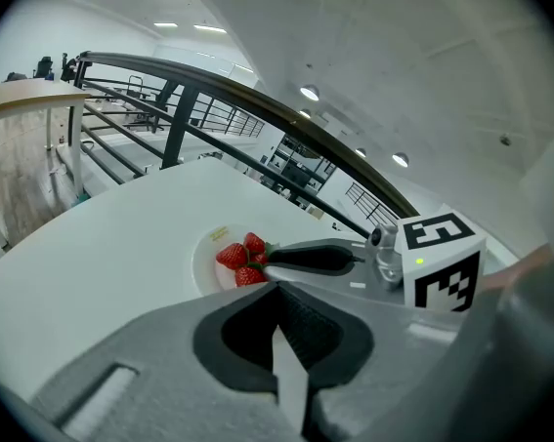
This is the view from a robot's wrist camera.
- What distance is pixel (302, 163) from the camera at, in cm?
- Around 815.1 cm
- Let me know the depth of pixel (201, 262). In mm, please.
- Around 161 mm
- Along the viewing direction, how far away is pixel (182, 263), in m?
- Around 0.156 m
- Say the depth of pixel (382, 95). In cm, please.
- Around 260.7 cm
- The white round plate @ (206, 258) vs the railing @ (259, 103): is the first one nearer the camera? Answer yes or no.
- Yes
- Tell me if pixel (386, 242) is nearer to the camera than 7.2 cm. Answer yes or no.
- No
